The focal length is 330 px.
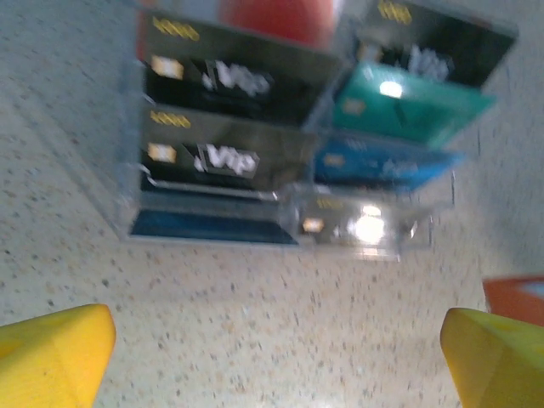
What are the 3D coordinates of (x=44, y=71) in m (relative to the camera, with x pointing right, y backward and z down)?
(-0.139, -0.200, -0.081)

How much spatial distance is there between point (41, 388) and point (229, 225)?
0.434 ft

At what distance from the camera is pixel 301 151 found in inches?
6.83

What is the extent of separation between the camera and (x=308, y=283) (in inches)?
8.82

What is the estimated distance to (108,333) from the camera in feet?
0.299

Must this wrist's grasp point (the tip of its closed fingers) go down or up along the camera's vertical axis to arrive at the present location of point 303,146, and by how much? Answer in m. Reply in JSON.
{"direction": "up", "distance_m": 0.064}

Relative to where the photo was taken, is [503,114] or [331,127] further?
[503,114]

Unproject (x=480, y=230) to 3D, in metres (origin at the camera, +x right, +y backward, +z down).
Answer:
(0.180, -0.283, 0.023)

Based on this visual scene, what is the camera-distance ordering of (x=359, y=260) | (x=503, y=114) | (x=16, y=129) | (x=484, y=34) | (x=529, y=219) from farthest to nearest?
(x=503, y=114), (x=529, y=219), (x=359, y=260), (x=16, y=129), (x=484, y=34)

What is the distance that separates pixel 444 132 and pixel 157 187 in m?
0.170

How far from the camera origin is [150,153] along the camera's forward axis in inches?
6.35

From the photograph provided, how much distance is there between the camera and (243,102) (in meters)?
0.168

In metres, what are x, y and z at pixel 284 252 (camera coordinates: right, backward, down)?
(0.008, -0.223, 0.033)

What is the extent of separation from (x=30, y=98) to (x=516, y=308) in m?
0.294

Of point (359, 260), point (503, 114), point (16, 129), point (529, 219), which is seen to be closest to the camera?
point (16, 129)

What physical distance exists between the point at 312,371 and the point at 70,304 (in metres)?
0.149

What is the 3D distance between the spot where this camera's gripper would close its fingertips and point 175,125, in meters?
0.103

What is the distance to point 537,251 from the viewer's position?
299mm

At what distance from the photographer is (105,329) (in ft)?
0.295

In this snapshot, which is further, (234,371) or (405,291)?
(405,291)

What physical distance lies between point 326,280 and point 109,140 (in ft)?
0.552

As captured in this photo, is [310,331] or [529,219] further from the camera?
[529,219]

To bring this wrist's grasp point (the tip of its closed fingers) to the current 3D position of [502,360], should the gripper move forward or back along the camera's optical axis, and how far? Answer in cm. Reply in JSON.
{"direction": "back", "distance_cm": 2.3}

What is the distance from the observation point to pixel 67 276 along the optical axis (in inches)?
7.13

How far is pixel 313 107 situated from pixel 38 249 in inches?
6.61

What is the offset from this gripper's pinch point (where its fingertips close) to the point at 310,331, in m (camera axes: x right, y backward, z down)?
(0.024, -0.124, 0.050)

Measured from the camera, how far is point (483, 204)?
29.0 cm
